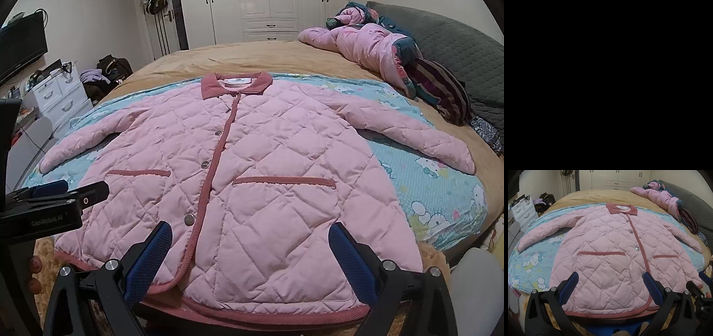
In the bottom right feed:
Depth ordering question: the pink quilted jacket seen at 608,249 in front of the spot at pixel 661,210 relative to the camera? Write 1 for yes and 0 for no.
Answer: 1
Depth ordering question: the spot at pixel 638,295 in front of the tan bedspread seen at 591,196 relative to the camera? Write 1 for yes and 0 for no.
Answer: 1
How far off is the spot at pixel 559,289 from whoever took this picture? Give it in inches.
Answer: 2.5
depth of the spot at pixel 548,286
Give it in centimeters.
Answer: 17.6
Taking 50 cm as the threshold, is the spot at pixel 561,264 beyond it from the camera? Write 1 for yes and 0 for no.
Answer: 0
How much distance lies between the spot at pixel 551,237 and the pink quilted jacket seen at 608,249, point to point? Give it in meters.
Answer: 0.309
